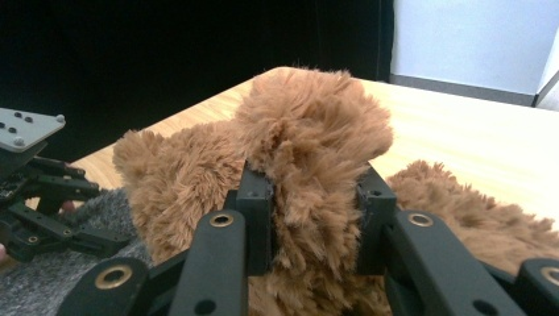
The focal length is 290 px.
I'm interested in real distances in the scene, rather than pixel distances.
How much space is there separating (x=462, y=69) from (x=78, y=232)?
1793 millimetres

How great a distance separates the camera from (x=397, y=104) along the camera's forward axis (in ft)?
1.322

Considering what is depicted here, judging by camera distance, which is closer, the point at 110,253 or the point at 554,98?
the point at 110,253

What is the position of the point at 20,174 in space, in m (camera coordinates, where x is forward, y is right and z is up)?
(0.242, -0.220, -0.014)

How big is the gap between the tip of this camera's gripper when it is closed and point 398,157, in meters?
0.228

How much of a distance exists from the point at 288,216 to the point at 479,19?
5.640ft

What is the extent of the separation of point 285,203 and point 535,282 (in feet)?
0.186

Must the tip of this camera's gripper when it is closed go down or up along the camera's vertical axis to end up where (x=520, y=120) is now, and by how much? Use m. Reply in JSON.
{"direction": "up", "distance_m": 0.048}

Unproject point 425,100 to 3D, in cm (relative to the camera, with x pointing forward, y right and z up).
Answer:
(39.7, 20.3, 7.9)

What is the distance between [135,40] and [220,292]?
1.164 meters

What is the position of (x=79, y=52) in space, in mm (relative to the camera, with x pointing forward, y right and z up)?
(913, -640, 340)

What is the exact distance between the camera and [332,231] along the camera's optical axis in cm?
8.0

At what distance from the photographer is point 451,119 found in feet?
1.136

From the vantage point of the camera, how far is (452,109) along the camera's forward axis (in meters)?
0.363

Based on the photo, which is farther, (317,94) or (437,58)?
(437,58)

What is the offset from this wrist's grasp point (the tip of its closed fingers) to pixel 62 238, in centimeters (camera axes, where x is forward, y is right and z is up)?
(11.8, -18.4, -6.0)

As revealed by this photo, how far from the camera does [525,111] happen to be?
1.088 ft

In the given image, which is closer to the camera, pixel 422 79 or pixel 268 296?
pixel 268 296

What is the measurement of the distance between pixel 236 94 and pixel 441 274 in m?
0.540

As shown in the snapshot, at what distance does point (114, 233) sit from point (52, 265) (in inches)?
2.29

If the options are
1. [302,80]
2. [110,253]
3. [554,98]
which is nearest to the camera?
[302,80]

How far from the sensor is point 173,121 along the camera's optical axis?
50.5 cm

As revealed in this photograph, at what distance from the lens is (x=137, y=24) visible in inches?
39.26

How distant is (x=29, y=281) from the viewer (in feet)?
0.790

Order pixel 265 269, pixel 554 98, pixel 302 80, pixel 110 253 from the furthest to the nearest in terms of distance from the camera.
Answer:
pixel 554 98
pixel 110 253
pixel 302 80
pixel 265 269

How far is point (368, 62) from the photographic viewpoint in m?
1.481

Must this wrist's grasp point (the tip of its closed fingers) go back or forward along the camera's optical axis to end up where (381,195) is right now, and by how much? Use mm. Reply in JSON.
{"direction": "back", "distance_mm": 34}
